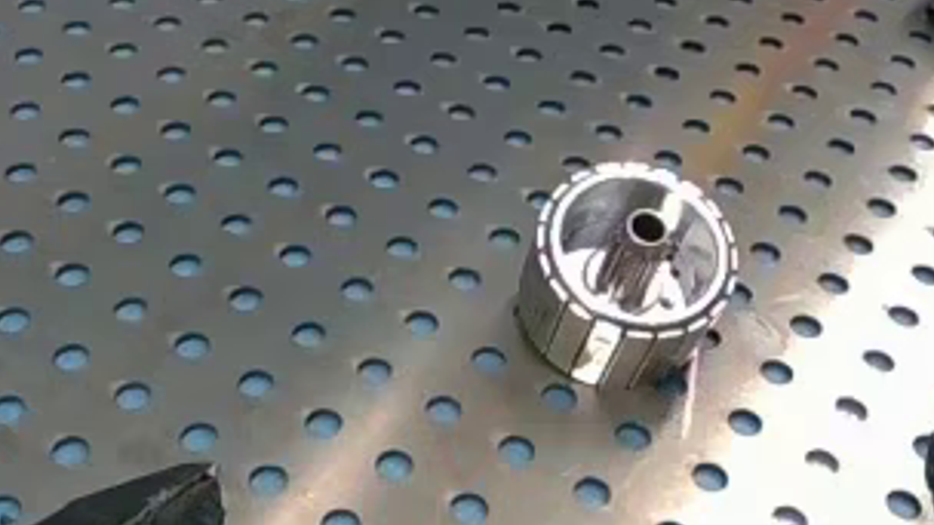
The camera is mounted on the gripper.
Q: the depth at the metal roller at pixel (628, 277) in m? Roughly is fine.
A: 0.24 m
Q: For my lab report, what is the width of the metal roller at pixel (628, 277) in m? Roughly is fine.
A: 0.04 m
